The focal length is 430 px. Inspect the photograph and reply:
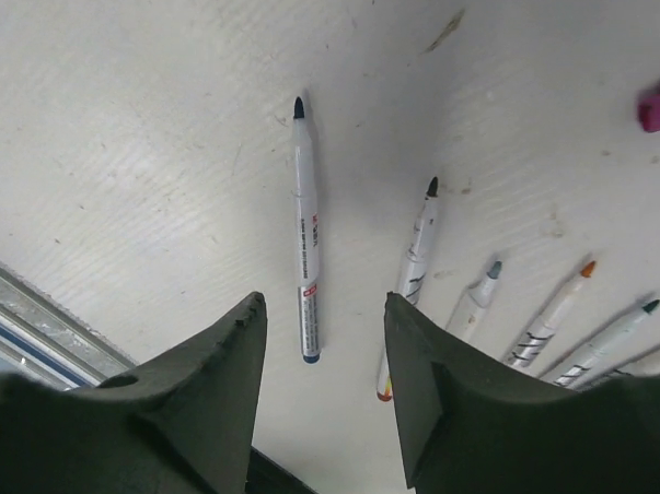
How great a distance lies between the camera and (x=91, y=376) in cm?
27.7

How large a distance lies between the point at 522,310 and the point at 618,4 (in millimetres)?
122

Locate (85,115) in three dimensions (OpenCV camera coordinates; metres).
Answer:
(-0.093, -0.050, 0.162)

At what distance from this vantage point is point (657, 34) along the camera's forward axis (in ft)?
0.406

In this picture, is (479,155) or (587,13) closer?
(587,13)

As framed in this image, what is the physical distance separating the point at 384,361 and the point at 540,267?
0.292 feet

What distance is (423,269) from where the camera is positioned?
6.94 inches

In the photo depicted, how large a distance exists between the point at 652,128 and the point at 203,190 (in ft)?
0.524

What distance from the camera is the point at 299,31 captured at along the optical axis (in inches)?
5.32

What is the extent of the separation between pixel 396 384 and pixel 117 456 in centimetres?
8.6

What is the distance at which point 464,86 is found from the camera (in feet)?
0.456

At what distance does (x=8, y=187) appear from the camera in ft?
0.615

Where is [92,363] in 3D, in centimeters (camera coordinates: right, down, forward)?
(-15.0, 7.4, 26.7)

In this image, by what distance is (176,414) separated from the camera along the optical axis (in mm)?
61

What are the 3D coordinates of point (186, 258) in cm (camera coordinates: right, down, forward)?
(-6.7, 0.5, 20.0)

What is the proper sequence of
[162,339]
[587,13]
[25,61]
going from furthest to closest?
[162,339]
[25,61]
[587,13]

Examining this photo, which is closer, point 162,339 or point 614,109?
point 614,109

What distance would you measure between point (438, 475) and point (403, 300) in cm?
6.0

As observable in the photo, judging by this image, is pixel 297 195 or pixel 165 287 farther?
pixel 165 287

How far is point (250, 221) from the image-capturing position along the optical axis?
0.182 m

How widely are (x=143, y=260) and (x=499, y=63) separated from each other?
0.172 metres

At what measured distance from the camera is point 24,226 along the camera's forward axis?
200 millimetres

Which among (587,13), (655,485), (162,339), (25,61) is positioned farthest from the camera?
(162,339)
